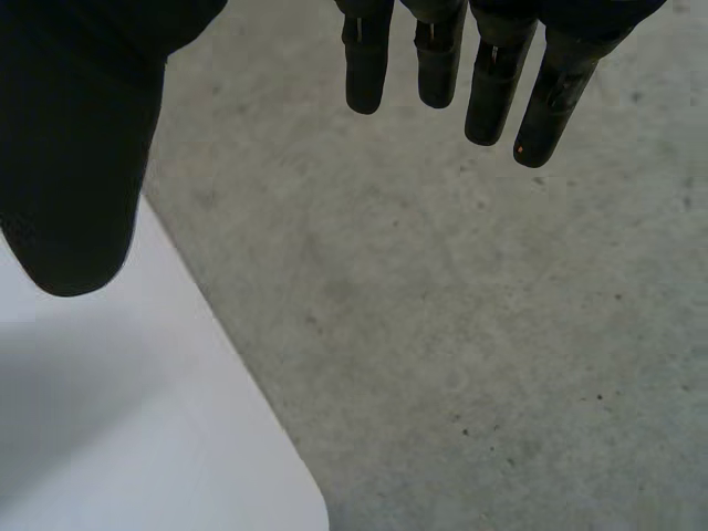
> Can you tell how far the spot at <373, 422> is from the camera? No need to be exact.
0.58 m
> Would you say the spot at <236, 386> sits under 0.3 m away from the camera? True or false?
False
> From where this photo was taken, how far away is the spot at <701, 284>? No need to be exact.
0.54 m
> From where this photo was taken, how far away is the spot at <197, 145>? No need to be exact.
0.55 m
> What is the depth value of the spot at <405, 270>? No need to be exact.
0.56 m
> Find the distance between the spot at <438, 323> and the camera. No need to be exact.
0.56 m
